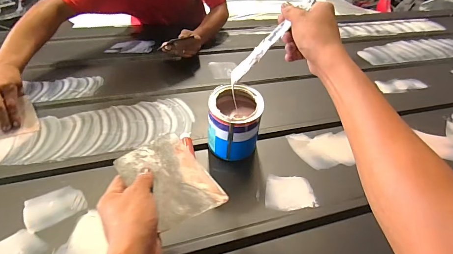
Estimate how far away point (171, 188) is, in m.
0.396
